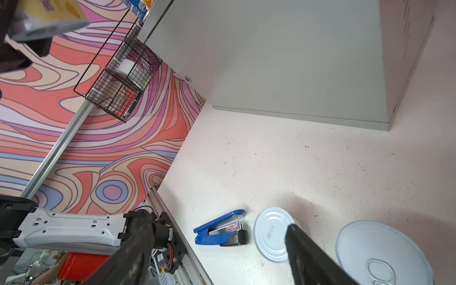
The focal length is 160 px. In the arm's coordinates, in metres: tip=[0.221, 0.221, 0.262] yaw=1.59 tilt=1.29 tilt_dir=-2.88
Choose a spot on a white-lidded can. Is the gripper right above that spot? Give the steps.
White-lidded can: pixel (273, 221)
Going straight down, the gripper lands at: (327, 269)
Offset right in the picture: about -0.043 m
Offset up in the picture: about 0.059 m
Picture right, in the arm's axes = (cos(yaw), sin(yaw)) = (cos(1.59), sin(1.59)) = (-0.019, 1.000)
Picture up, in the arm's axes = (-sin(yaw), cos(yaw)) = (-1.000, -0.019)
Move = offset right * picture right + offset up * picture up = -0.043 * (-0.019, 1.000) + 0.059 * (-1.000, -0.019) = (-0.058, -0.044) m
New position = tip + move = (0.221, 0.221) + (-0.058, -0.044) = (0.163, 0.177) m
Distance to move = sqrt((-0.058)^2 + (-0.044)^2) = 0.073 m
Lined up (within 0.02 m)? 0.073 >= 0.02, so no
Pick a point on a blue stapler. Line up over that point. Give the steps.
Blue stapler: pixel (227, 235)
Going straight down, the gripper lands at: (327, 269)
Offset right in the picture: about -0.166 m
Offset up in the picture: about 0.064 m
Picture right, in the arm's axes = (cos(yaw), sin(yaw)) = (cos(1.59), sin(1.59)) = (-0.019, 1.000)
Picture up, in the arm's axes = (-sin(yaw), cos(yaw)) = (-1.000, -0.019)
Move = offset right * picture right + offset up * picture up = -0.166 * (-0.019, 1.000) + 0.064 * (-1.000, -0.019) = (-0.061, -0.167) m
New position = tip + move = (0.221, 0.221) + (-0.061, -0.167) = (0.160, 0.054) m
Distance to move = sqrt((-0.061)^2 + (-0.167)^2) = 0.178 m
Already lined up (within 0.02 m)? 0.178 >= 0.02, so no
